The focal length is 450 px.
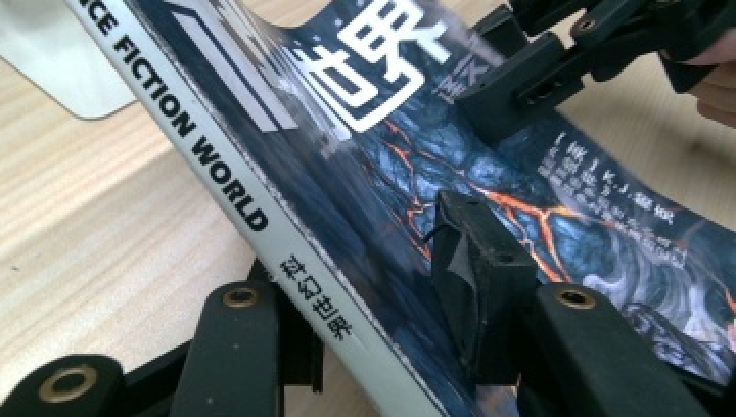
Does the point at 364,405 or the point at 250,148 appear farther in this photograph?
the point at 364,405

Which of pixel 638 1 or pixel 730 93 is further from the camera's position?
pixel 730 93

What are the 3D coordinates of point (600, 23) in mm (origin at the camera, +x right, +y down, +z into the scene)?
(72, -58, 141)

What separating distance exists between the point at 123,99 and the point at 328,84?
93 mm

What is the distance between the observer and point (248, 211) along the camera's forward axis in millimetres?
60

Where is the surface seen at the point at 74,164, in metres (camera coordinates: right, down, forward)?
(-0.112, -0.017, 0.162)

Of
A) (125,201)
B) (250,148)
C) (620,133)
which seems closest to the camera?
(250,148)

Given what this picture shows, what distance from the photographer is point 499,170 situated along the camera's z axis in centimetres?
17.9

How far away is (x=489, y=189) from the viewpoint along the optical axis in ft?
0.57

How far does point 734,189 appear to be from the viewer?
22.2 centimetres

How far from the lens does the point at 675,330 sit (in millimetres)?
157

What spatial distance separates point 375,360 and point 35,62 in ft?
0.71

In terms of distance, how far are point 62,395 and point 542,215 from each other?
162 millimetres

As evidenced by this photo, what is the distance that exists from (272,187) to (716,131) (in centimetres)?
27.9

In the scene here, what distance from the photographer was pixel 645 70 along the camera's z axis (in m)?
0.28

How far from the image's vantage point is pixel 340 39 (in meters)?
0.18

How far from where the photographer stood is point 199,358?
5.6cm
